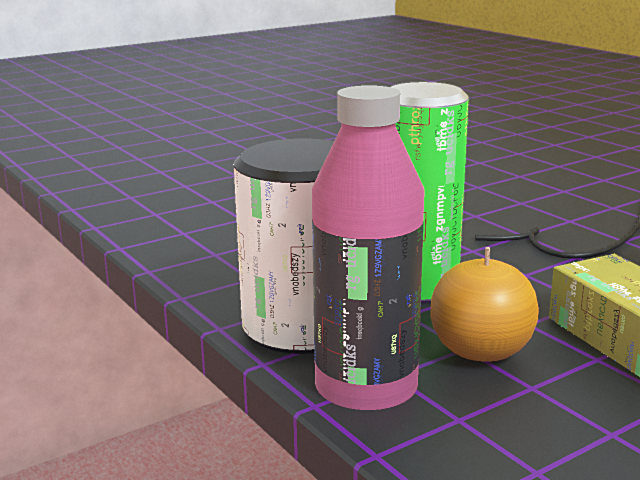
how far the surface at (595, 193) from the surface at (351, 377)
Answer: Approx. 0.400m
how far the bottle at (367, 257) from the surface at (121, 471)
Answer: Approx. 1.345m
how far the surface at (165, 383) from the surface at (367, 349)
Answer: Approx. 1.389m
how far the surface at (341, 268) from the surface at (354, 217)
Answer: Approx. 0.028m
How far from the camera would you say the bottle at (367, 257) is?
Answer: Approx. 0.420m
